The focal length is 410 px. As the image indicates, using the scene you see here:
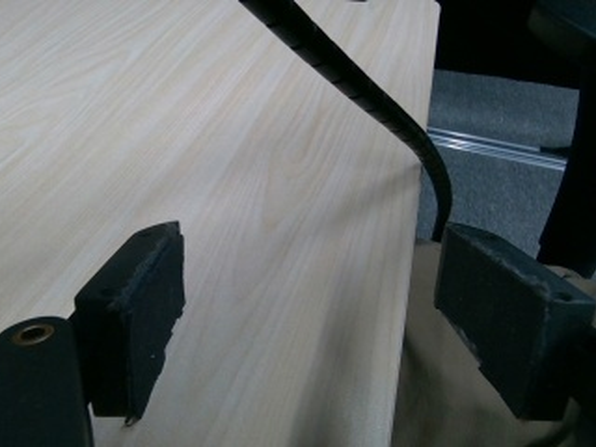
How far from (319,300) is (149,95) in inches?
7.63

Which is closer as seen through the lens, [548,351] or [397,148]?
[548,351]

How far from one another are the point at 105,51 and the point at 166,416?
29.3 cm

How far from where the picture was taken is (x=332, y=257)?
189 millimetres

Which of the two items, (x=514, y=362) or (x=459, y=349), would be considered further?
(x=459, y=349)

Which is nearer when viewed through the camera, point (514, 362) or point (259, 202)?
point (514, 362)

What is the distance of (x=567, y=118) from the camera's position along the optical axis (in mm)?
1350

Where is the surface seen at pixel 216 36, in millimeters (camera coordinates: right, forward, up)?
(-69, 340, 160)

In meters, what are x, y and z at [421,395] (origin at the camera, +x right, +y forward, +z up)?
(0.071, 0.235, -0.099)

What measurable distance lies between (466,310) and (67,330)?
0.08 m

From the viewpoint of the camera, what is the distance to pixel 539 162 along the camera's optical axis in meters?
1.19

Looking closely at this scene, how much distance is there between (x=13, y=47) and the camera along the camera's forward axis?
31.4 centimetres

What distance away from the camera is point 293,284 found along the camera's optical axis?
0.18m

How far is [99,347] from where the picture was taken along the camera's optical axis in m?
0.07

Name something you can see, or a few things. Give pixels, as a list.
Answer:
- ribbed black cable (347, 75)

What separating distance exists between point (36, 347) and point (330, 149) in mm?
203

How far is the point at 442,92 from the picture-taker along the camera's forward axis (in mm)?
1420

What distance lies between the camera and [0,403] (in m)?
0.05
